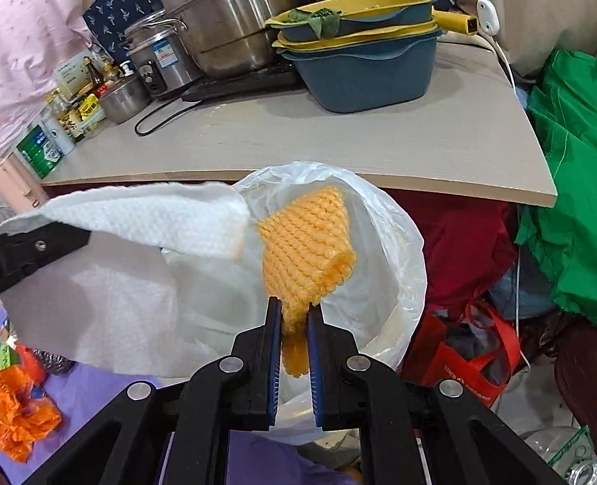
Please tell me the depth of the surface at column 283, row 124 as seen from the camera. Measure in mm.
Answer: I'd say 397 millimetres.
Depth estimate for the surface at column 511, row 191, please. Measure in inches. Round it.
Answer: The depth is 9 inches.
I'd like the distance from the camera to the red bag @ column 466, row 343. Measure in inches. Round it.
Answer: That's 22 inches.
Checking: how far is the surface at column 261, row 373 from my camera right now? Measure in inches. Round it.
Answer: Roughly 3 inches.
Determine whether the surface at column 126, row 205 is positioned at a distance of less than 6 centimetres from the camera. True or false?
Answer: False.
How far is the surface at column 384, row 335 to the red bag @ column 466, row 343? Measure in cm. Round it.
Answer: Looks like 52 centimetres.
